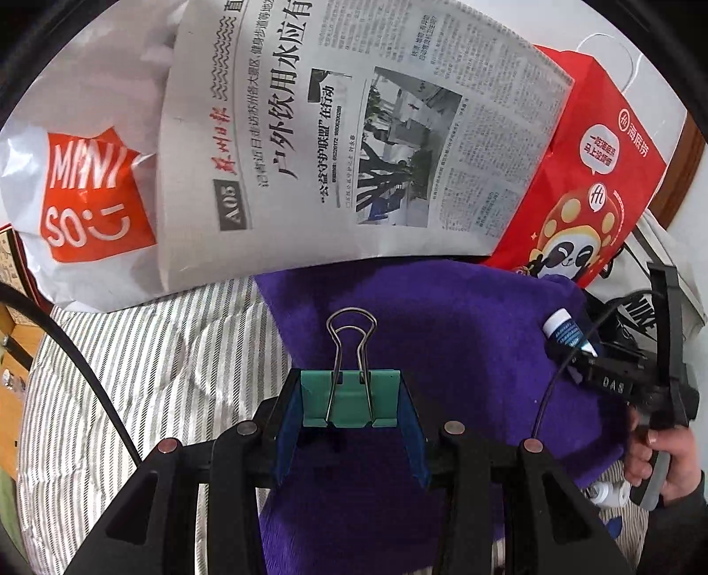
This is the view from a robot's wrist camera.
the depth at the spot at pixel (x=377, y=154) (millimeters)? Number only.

147

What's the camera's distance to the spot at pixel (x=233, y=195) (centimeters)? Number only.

9.0

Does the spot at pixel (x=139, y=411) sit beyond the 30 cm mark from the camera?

No

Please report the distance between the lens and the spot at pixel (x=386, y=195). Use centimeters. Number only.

16.2

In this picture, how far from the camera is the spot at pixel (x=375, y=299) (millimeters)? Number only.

207

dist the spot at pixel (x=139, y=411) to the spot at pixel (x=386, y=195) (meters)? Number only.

0.216

